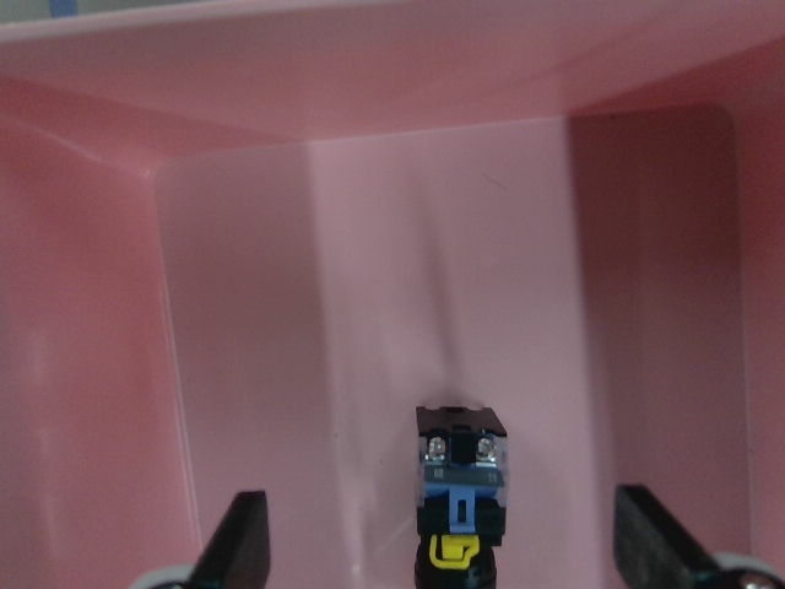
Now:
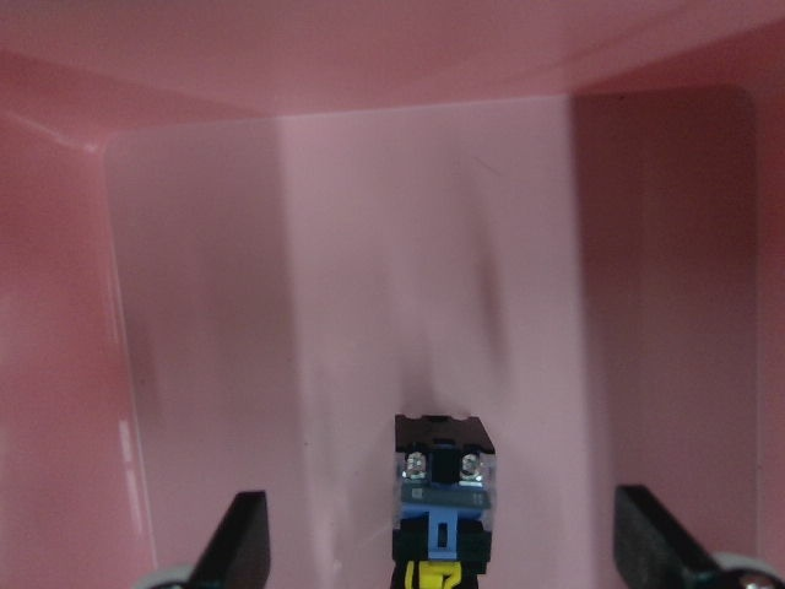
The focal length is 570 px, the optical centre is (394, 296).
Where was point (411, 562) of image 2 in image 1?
[434, 535]
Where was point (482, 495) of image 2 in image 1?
[496, 474]
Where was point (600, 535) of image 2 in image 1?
[605, 516]
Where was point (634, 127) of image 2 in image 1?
[626, 144]
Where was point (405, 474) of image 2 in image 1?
[427, 457]
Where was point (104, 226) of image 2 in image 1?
[154, 242]
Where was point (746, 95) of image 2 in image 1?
[726, 113]
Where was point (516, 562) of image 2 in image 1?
[529, 542]
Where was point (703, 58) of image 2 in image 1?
[683, 83]
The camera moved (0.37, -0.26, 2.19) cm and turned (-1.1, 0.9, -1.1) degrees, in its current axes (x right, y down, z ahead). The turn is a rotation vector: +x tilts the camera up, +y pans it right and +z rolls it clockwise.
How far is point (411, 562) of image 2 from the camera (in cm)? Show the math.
Same point in image 1: (434, 535)
Lens distortion: small
Corrected for the turn = (434, 535) rotated by (1.1, -0.9, 1.1) degrees = (420, 523)
Parallax in y = 523 - 562 = -39 px
Pixels from centre = 523 - 296 = 227 px
Depth = (focal length * move down - pixels from centre * move ahead) / parallax = (570 * (-0.26) - 227 * 2.19) / (-39) = (-148.2 - 497.13) / (-39) = -645.33 / (-39) = 16.5 cm
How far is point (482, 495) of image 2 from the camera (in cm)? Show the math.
Same point in image 1: (496, 474)
Lens distortion: small
Corrected for the turn = (496, 474) rotated by (1.1, -0.9, 1.1) degrees = (483, 463)
Parallax in y = 463 - 495 = -32 px
Pixels from centre = 463 - 296 = 167 px
Depth = (focal length * move down - pixels from centre * move ahead) / parallax = (570 * (-0.26) - 167 * 2.19) / (-32) = (-148.2 - 365.73) / (-32) = -513.93 / (-32) = 16.1 cm
